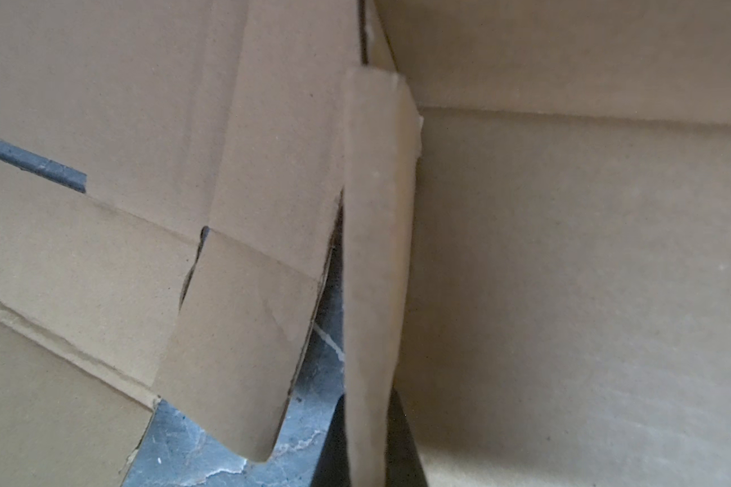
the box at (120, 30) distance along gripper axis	7.1 cm.
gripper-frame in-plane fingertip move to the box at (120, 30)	Left: 7.8 cm, then up: 8.0 cm.
